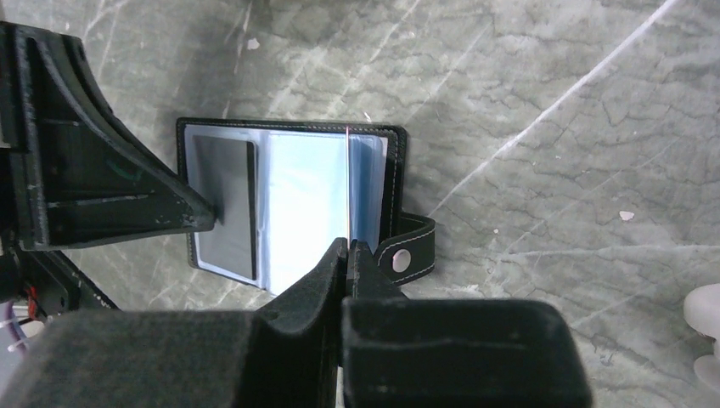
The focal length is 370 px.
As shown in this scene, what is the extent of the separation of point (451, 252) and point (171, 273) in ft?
0.721

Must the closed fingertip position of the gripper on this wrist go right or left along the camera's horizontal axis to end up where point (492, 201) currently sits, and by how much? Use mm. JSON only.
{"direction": "right", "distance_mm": 61}

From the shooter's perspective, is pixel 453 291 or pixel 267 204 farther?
pixel 267 204

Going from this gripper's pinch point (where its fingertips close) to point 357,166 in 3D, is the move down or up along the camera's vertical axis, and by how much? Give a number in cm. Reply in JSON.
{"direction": "up", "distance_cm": 3.6}

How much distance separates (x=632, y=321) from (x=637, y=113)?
0.080m

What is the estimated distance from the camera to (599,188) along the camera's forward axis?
141mm

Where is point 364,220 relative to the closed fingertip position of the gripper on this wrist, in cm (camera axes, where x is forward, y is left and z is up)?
(3.1, -0.5, 1.0)

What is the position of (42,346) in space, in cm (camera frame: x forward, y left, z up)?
(3.2, 2.9, -1.3)

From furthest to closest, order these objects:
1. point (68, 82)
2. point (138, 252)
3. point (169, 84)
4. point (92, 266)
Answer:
point (92, 266) → point (138, 252) → point (169, 84) → point (68, 82)

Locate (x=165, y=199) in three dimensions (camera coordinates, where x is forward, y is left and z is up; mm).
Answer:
(207, 114, 2)

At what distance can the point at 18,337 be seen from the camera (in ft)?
1.430

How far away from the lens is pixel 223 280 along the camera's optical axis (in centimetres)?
25.3

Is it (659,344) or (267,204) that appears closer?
(659,344)

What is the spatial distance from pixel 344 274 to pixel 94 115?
0.153 metres

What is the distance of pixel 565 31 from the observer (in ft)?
0.455

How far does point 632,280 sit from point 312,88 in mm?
168

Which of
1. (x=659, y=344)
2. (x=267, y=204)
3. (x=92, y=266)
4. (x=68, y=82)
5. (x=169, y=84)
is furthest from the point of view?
(x=92, y=266)

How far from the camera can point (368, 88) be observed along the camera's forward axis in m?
0.180

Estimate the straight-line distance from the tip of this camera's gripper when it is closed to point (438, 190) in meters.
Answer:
0.051

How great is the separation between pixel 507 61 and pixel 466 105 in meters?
0.023

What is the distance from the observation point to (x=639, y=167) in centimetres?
13.4

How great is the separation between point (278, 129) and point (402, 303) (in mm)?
179

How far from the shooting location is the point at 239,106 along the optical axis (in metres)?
0.222

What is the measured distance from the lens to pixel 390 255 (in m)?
0.148

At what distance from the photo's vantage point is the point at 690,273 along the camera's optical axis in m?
0.131

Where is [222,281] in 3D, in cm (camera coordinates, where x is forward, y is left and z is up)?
(25.4, 10.0, -5.5)
